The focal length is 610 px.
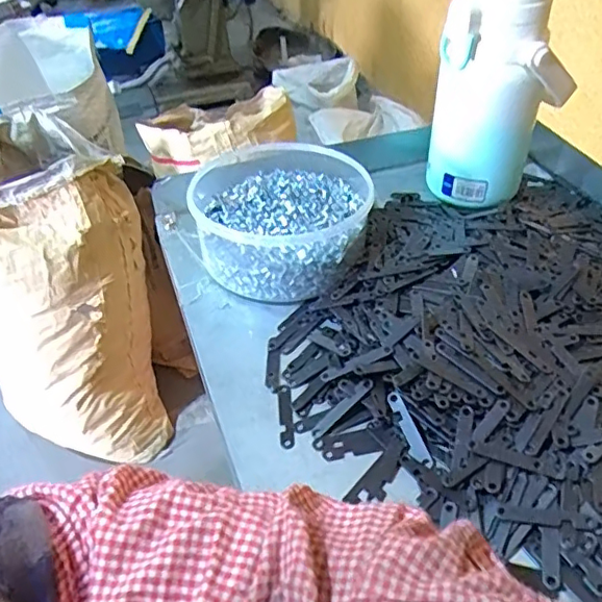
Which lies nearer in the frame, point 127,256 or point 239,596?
point 239,596

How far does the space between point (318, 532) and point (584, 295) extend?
0.949 feet

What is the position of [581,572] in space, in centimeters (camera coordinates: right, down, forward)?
(14.5, 14.0, 31.7)

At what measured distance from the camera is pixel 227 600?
24.5 centimetres

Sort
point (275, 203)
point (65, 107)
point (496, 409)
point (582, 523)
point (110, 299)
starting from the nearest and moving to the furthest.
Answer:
point (582, 523) < point (496, 409) < point (275, 203) < point (110, 299) < point (65, 107)

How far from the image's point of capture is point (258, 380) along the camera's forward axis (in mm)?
429

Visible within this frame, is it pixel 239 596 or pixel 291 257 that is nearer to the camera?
pixel 239 596

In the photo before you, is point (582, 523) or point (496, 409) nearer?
point (582, 523)

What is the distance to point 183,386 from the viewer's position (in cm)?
152.3

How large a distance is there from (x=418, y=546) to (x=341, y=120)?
2.06m

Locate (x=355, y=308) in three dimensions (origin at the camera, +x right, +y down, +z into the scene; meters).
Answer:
(0.042, 0.006, 0.466)

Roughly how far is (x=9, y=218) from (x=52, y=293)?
0.16 meters

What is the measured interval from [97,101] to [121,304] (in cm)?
57.0

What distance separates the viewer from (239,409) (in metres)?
0.41

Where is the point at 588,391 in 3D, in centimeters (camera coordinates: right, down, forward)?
(18.2, 5.7, 38.7)

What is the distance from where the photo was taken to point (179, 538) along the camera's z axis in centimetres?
26.0

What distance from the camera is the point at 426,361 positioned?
0.40 meters

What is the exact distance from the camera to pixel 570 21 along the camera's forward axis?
5.153 ft

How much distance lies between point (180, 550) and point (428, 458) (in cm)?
17.5

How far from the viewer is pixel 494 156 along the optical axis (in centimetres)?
56.0

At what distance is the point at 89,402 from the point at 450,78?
3.368ft

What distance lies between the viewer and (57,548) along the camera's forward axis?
0.862 feet

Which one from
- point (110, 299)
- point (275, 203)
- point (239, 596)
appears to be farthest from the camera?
point (110, 299)
